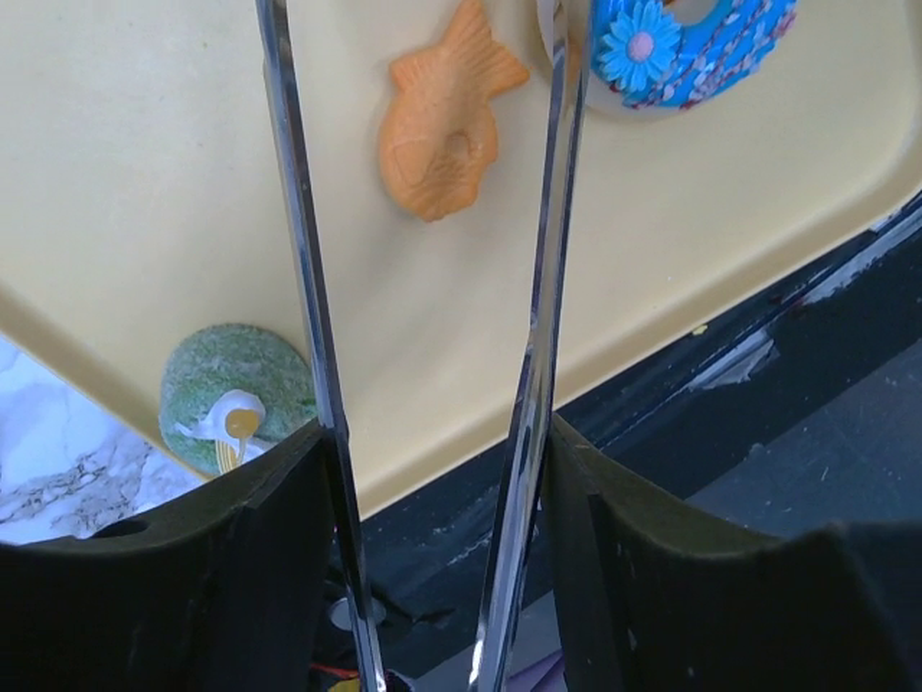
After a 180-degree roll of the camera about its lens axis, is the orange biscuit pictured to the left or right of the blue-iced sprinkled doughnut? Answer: Right
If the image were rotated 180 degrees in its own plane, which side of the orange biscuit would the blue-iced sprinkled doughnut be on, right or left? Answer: Left
